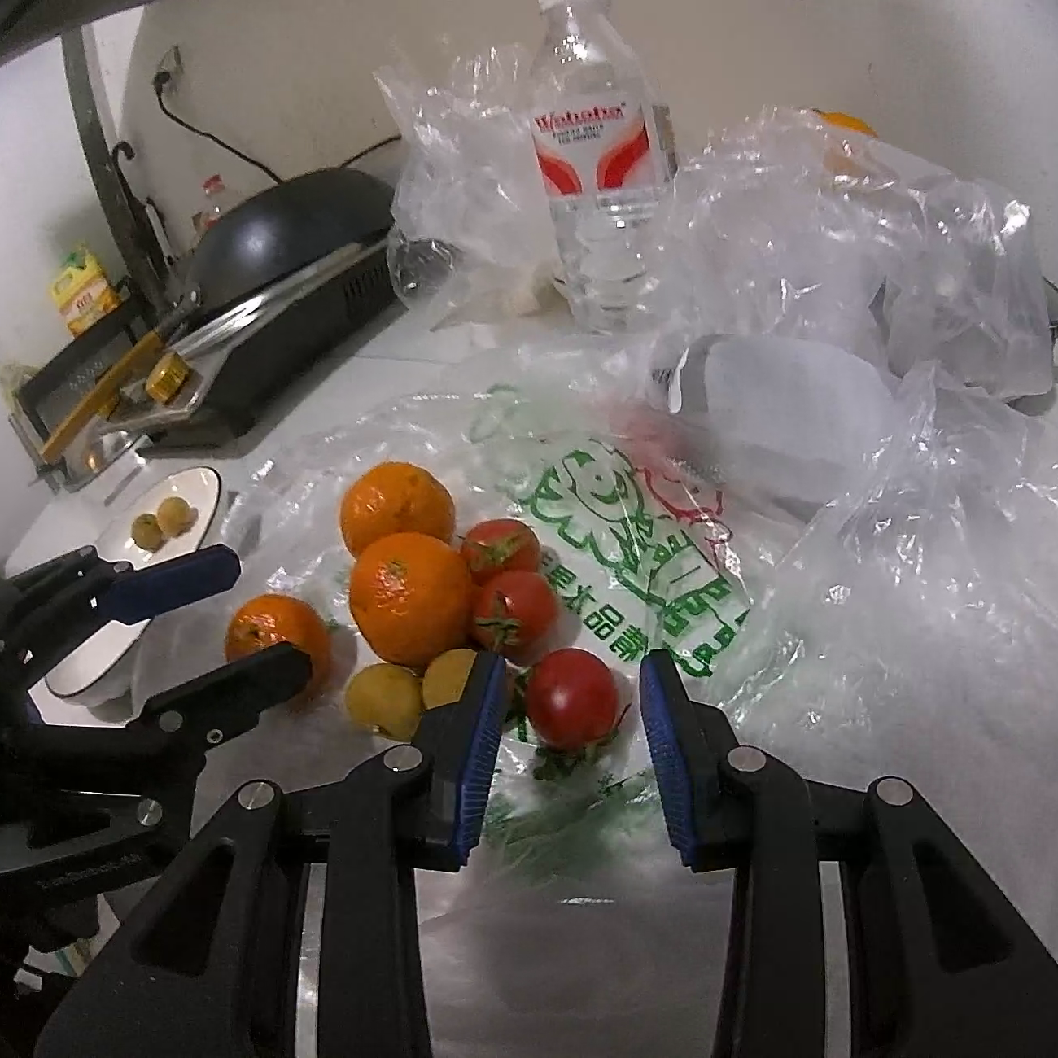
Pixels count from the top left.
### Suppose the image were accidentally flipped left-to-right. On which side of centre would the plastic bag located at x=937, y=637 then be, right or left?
left

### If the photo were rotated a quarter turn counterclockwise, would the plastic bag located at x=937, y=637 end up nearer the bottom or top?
top

